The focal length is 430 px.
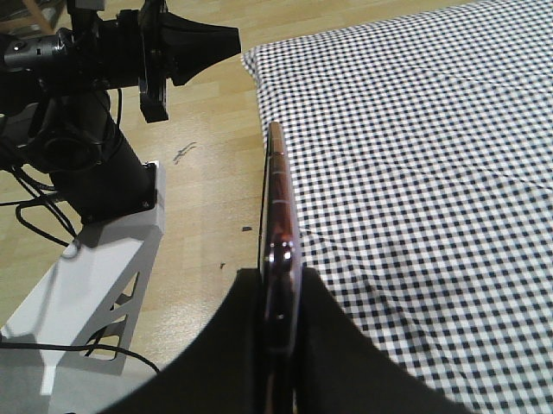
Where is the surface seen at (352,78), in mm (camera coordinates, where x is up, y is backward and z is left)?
(291, -1062, -191)

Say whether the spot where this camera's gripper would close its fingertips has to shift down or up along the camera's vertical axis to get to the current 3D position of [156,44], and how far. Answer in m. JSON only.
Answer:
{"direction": "up", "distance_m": 0.155}

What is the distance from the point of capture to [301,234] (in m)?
0.783

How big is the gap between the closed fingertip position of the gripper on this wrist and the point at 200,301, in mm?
1220

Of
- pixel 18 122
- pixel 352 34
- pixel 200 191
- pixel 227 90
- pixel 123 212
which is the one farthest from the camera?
pixel 227 90

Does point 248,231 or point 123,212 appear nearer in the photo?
point 123,212

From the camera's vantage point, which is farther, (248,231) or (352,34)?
(248,231)

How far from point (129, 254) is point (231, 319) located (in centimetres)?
39.1

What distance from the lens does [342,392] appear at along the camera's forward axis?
0.063m

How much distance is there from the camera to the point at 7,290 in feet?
4.683

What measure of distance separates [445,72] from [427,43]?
0.132 metres

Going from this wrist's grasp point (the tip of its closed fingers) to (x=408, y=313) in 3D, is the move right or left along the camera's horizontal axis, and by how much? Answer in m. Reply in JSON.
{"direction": "right", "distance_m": 0.207}

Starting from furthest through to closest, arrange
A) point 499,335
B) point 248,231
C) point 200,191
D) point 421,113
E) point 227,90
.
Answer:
point 227,90 > point 200,191 > point 248,231 > point 421,113 > point 499,335

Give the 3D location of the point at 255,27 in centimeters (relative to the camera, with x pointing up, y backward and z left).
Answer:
(89.9, -228.7, 11.2)

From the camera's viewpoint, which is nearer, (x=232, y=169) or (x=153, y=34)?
(x=153, y=34)

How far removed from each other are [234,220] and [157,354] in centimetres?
48.1

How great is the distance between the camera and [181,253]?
1.409 m

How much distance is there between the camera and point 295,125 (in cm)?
98.6

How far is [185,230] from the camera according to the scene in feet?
4.814

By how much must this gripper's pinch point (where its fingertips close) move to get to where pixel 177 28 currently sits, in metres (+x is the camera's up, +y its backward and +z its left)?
(0.168, -0.233, 0.082)

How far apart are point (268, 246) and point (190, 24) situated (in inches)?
11.90

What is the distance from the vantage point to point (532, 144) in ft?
2.765

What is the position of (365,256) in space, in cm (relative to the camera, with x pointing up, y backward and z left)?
(-10.9, -74.6, -15.5)

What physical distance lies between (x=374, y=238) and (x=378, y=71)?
1.627ft

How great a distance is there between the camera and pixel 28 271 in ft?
4.799

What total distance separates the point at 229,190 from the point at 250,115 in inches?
16.51

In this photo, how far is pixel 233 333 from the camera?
0.273 ft
